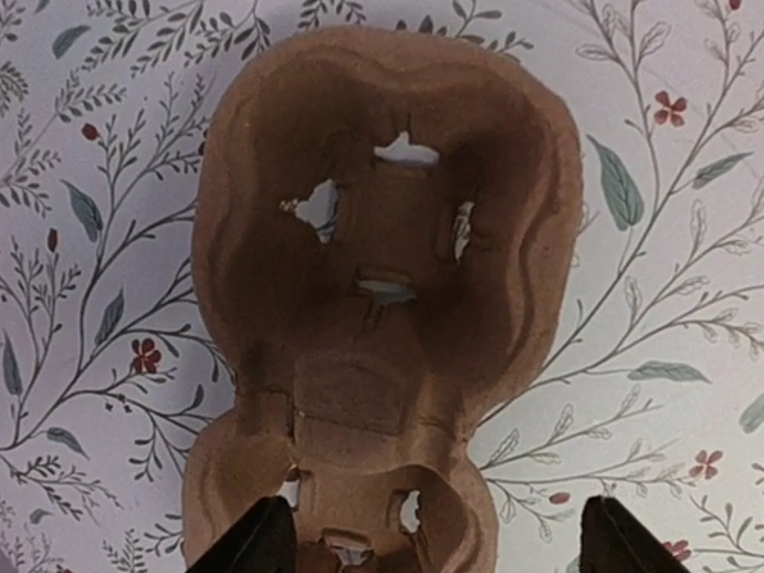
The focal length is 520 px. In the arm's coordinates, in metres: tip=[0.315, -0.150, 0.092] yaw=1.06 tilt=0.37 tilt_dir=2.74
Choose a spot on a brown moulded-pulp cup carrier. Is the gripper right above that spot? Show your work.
Brown moulded-pulp cup carrier: at (367, 391)
Where the gripper would land: (445, 431)
Gap right in the image ≈ -0.021 m
Gap up in the image ≈ 0.011 m
Image right, in the arm's axes = (cos(yaw), sin(yaw)) = (cos(1.06), sin(1.06)) = (0.489, 0.872)
Image up, in the arm's axes = (-sin(yaw), cos(yaw)) = (-0.872, 0.489)
Move = gap right × image right + gap up × image up = -0.021 × (0.489, 0.872) + 0.011 × (-0.872, 0.489) = (-0.020, -0.013) m
New position = tip + move = (0.315, -0.150) + (-0.020, -0.013) = (0.295, -0.163) m
Length of the move = √((-0.020)² + (-0.013)²) = 0.024 m
Lined up (within 0.02 m)? 0.024 ≥ 0.02, so no
